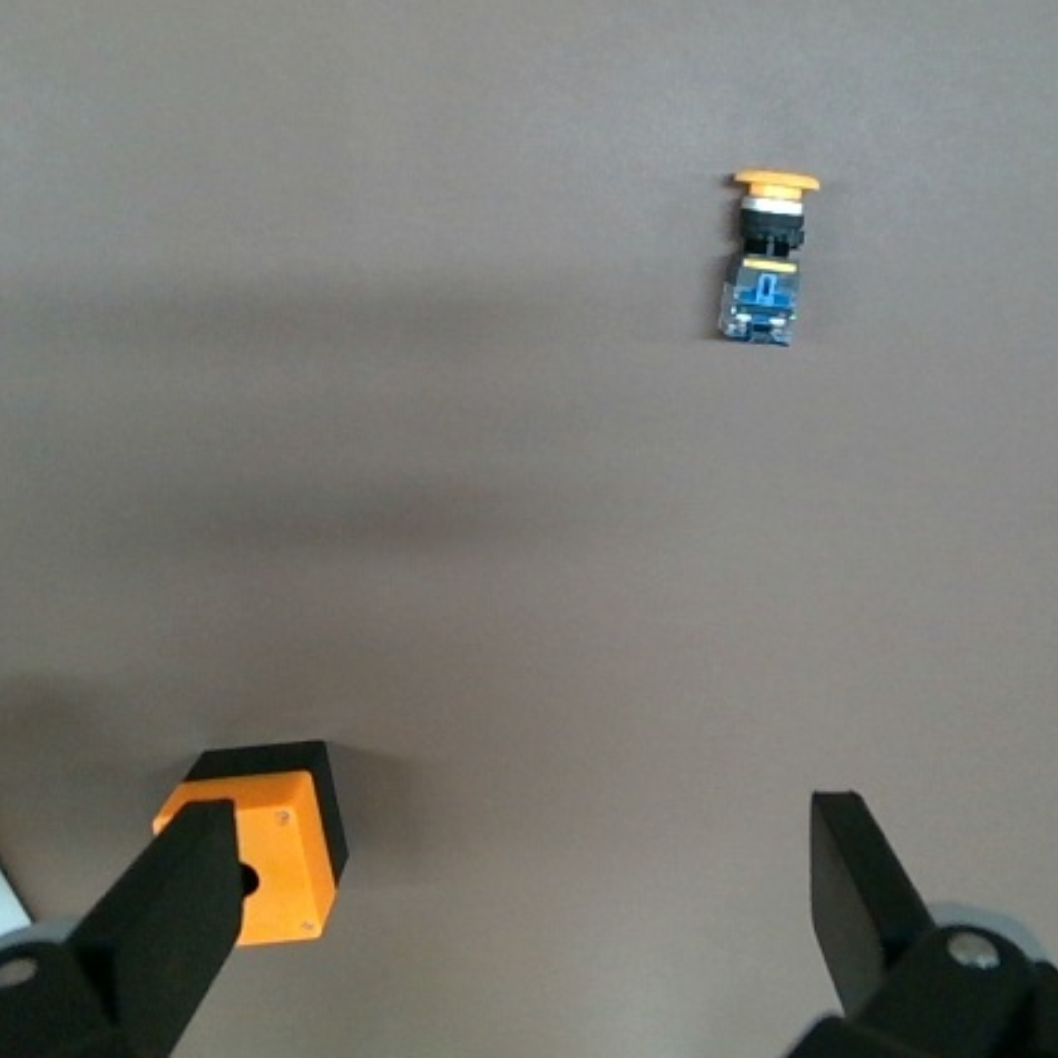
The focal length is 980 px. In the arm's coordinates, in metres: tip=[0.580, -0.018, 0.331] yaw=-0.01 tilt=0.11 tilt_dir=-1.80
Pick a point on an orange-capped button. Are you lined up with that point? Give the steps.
Orange-capped button: pixel (765, 255)
Going straight down, the gripper lands at: (576, 426)
Gap right in the image: about 0.087 m
Gap up in the image: about 0.085 m
Image right, in the arm's axes = (cos(yaw), sin(yaw)) = (cos(-0.01), sin(-0.01)) = (1.000, -0.010)
Image up, in the arm's axes = (-sin(yaw), cos(yaw)) = (0.010, 1.000)
Move = gap right * image right + gap up * image up = 0.087 * (1.000, -0.010) + 0.085 * (0.010, 1.000) = (0.088, 0.084) m
Target = tip + move = (0.580, -0.018) + (0.088, 0.084) = (0.668, 0.066) m
Distance to move = sqrt(0.088^2 + 0.084^2) = 0.122 m
Lined up (within 0.02 m)? 0.122 >= 0.02, so no
